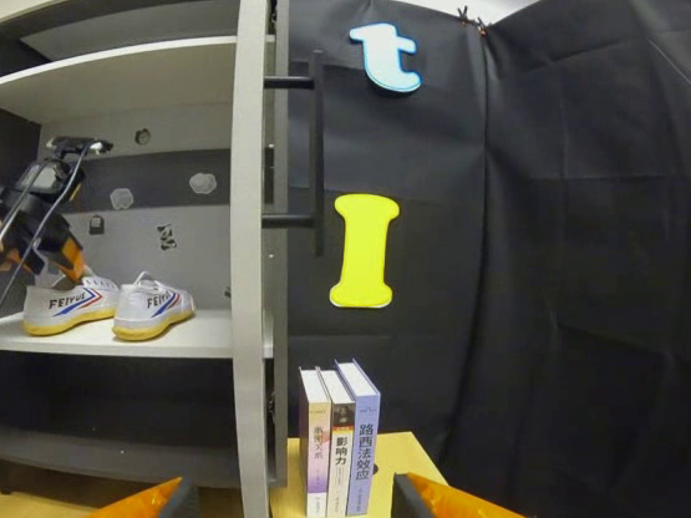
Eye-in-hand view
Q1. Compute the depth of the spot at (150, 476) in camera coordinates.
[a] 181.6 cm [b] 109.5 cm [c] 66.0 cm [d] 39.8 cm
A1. d

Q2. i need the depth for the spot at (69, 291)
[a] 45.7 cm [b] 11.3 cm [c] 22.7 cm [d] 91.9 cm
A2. a

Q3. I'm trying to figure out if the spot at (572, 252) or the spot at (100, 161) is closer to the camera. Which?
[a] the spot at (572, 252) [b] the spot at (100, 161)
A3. b

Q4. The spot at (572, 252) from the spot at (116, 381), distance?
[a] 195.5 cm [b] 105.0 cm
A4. b

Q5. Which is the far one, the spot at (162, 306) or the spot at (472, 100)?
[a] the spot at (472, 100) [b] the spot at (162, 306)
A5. a

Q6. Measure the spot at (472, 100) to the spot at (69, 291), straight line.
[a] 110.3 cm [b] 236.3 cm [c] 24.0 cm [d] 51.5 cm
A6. a

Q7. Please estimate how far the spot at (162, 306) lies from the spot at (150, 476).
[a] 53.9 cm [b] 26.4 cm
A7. b

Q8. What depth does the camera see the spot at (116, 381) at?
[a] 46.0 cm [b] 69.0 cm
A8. b

